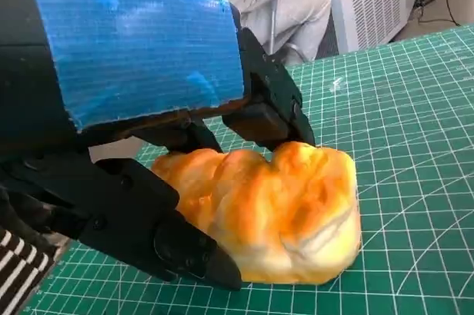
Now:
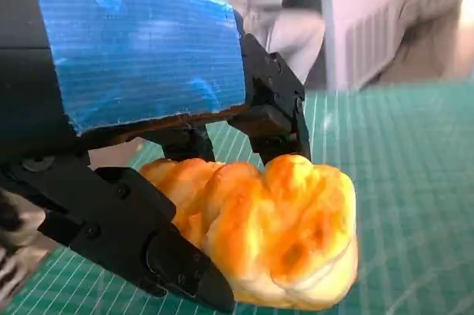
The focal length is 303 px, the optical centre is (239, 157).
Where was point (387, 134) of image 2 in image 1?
[400, 91]
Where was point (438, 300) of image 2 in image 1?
[464, 254]
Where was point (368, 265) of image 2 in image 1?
[388, 225]
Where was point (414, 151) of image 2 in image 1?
[431, 105]
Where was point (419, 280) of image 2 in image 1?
[443, 235]
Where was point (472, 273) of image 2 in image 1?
out of view
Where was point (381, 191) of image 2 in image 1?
[397, 149]
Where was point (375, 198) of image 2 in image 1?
[390, 157]
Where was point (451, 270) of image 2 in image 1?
out of view
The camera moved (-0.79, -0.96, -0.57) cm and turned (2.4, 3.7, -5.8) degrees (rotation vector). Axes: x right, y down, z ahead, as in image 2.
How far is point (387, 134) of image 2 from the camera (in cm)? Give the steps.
Same point in image 1: (400, 91)
Lens distortion: small
With the camera's turn undone = (400, 91) rotated by (-2.4, -3.7, 5.8) degrees = (380, 121)
Parallax in y = 121 - 134 = -13 px
Pixels from centre = 121 - 157 = -36 px
Depth = (focal length × move down - pixels from centre × move ahead) / parallax = (303 × (-0.96) - (-36) × (-0.57)) / (-13) = (-290.88 - 20.52) / (-13) = -311.4 / (-13) = 24.0 cm
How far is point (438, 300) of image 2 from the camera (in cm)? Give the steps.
Same point in image 1: (464, 254)
Lens distortion: small
With the camera's turn undone = (464, 254) rotated by (-2.4, -3.7, 5.8) degrees = (427, 284)
Parallax in y = 284 - 300 = -16 px
Pixels from centre = 284 - 157 = 127 px
Depth = (focal length × move down - pixels from centre × move ahead) / parallax = (303 × (-0.96) - 127 × (-0.57)) / (-16) = (-290.88 - (-72.39)) / (-16) = -218.49 / (-16) = 13.7 cm
